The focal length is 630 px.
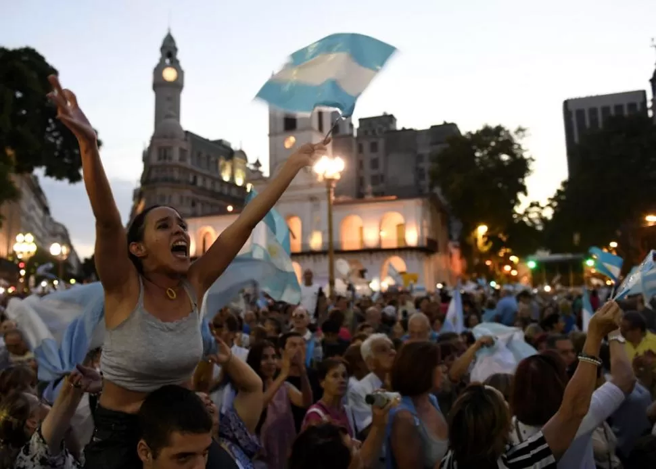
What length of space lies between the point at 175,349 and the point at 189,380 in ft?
1.21

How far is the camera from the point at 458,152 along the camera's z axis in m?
51.6

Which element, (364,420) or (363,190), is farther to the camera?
(363,190)

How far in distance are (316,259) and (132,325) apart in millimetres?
52167

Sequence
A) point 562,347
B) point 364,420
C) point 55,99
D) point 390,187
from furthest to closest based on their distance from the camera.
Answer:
1. point 390,187
2. point 562,347
3. point 364,420
4. point 55,99

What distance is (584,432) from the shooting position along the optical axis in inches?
125

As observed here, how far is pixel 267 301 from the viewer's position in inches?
731

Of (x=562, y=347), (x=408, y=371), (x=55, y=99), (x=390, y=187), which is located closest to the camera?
(x=55, y=99)

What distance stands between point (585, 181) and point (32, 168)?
115 feet

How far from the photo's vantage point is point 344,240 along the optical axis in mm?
56094

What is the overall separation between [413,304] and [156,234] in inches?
549

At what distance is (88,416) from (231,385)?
1063 mm

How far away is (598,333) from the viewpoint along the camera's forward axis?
9.87 feet

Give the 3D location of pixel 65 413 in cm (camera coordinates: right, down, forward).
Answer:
(-131, 90, 316)

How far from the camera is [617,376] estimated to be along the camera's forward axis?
139 inches

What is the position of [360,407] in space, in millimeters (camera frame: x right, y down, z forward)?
(281, 1513, 5551)

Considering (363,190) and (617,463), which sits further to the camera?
(363,190)

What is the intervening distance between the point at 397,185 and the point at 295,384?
66.5 metres

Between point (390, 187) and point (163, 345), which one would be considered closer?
point (163, 345)

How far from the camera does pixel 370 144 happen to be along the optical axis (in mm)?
74375

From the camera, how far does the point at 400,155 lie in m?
72.9

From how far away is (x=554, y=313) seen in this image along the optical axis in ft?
37.9

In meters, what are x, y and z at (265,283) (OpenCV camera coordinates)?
(-0.82, 0.64, 8.27)
